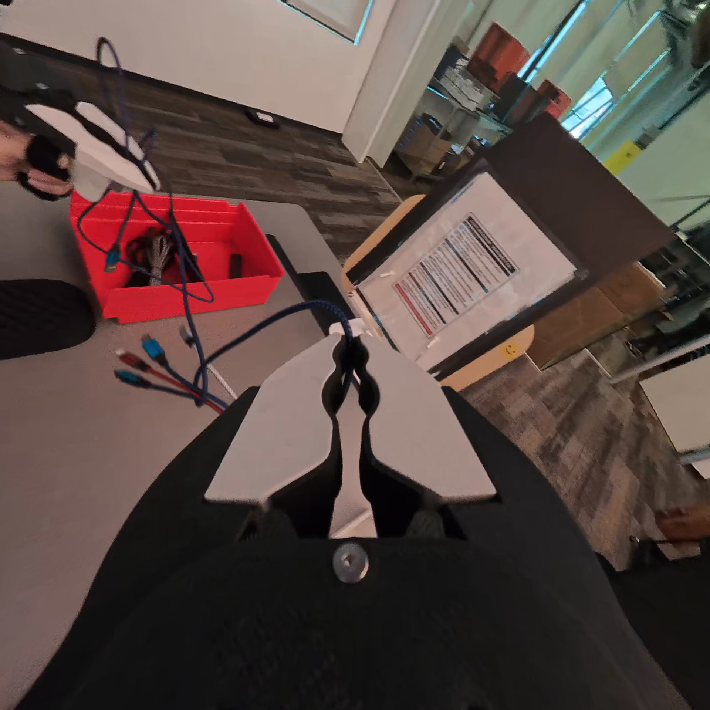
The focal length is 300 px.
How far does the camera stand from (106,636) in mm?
45

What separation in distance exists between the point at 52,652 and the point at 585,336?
2942 mm

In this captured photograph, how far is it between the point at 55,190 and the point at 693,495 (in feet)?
14.663

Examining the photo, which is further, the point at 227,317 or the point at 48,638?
the point at 227,317

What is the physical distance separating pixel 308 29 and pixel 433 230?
10.096ft

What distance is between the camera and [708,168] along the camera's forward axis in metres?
4.466

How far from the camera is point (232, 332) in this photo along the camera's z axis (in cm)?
59.0

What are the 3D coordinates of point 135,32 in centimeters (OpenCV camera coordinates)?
(-141.5, -208.1, 192.1)

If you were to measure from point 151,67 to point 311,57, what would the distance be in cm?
126.8

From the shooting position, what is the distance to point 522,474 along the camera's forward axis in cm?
6.9

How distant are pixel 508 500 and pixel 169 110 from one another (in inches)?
119.26

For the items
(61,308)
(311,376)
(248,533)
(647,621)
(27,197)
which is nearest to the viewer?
(248,533)

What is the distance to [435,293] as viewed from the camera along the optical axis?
0.526 metres

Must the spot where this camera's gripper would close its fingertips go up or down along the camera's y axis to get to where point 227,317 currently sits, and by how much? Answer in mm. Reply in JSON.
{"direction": "up", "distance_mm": 68}

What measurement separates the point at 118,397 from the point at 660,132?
7.621 m

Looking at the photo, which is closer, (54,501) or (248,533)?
(248,533)

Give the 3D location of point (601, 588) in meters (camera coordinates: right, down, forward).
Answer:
(0.041, 0.039, 0.050)

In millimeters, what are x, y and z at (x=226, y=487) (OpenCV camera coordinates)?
(-28, 30, 66)

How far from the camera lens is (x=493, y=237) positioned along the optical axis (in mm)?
467

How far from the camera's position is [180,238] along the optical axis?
1.850ft

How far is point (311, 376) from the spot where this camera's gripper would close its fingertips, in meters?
0.048

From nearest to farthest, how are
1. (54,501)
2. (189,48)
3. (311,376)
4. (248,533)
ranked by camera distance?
1. (248,533)
2. (311,376)
3. (54,501)
4. (189,48)

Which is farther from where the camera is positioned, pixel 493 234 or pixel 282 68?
pixel 282 68

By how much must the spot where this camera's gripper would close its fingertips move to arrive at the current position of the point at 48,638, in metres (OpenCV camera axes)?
(-0.315, 0.300, 0.162)

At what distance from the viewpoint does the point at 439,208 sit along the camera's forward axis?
511 mm

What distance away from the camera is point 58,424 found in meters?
0.398

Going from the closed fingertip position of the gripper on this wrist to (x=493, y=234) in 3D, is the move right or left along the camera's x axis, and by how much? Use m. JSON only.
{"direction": "right", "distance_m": 0.217}
